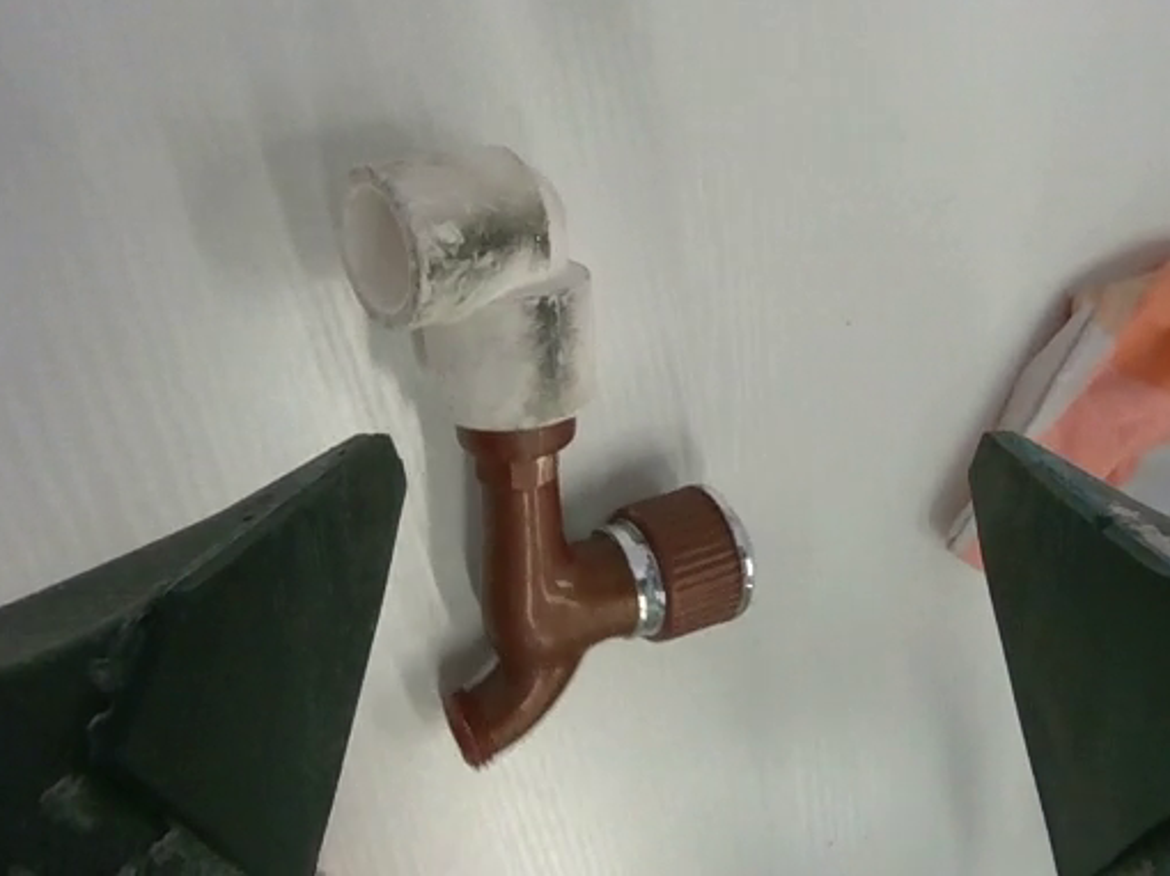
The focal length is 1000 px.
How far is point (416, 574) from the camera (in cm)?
24.3
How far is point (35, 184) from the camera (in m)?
0.178
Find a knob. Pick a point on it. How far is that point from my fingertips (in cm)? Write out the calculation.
Where the fingertips would meet: at (686, 452), depth ≈ 14.9 cm
Knob: at (693, 576), depth ≈ 25.3 cm
Ahead = object depth − fingertip depth = 25.3 − 14.9 = 10.4 cm
Right of the fingertips ≈ 0.0 cm
Down from the fingertips ≈ 4.5 cm
Distance = √(ahead² + right² + down²) = √(10.4² + 0.0² + 4.5²) = 11.3 cm
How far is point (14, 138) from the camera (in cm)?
17.5
